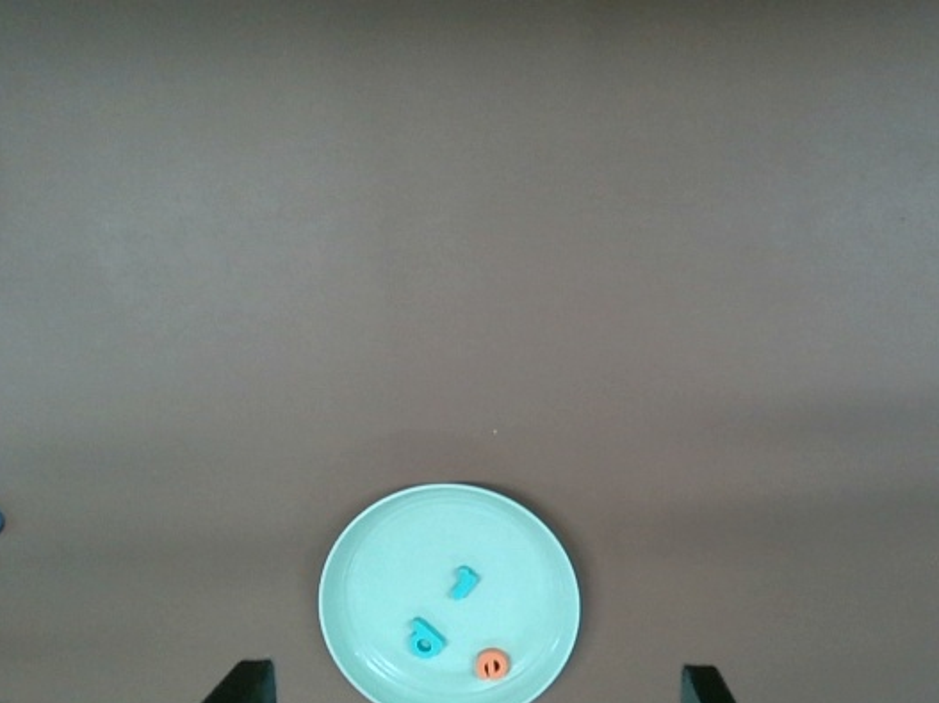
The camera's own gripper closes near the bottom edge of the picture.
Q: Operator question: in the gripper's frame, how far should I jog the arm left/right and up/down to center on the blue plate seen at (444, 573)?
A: The gripper should go 5.2 cm left and 9.6 cm down.
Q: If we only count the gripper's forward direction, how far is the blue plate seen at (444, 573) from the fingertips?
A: About 36.8 cm along the axis.
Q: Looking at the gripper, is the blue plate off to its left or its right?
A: I'm going with left.
